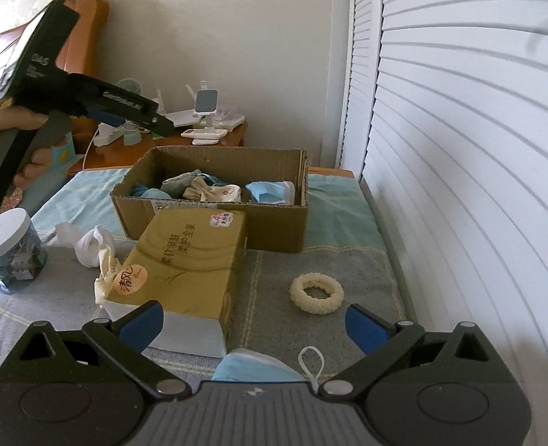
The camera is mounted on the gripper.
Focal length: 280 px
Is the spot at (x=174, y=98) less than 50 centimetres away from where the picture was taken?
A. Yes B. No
B

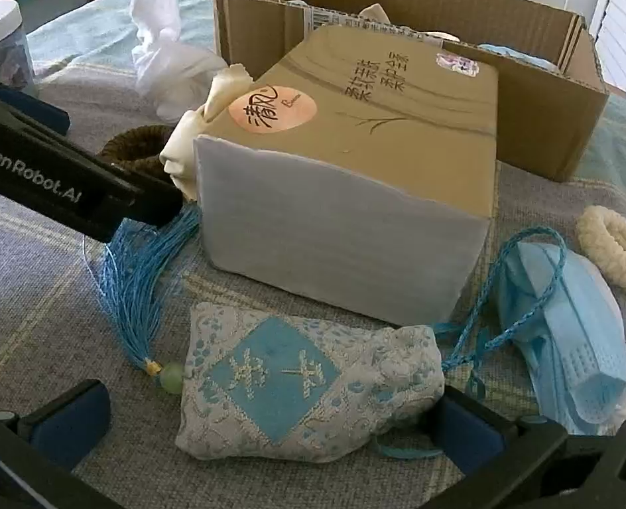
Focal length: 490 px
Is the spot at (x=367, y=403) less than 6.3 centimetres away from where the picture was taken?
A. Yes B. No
B

